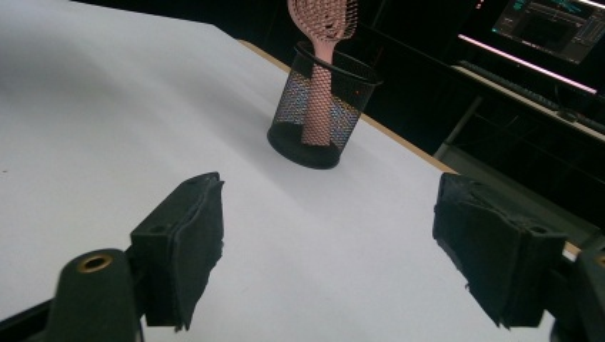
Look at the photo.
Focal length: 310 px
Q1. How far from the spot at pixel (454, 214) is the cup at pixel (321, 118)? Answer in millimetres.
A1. Around 210 millimeters.

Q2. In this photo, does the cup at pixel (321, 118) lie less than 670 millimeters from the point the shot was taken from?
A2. yes

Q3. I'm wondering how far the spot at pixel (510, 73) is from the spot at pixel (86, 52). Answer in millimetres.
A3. About 1592 millimeters apart.

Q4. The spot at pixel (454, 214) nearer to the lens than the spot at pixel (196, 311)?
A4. yes

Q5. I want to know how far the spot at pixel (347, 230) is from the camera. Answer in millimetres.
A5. About 249 millimeters.

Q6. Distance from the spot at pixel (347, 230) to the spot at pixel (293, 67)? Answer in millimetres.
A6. About 155 millimeters apart.

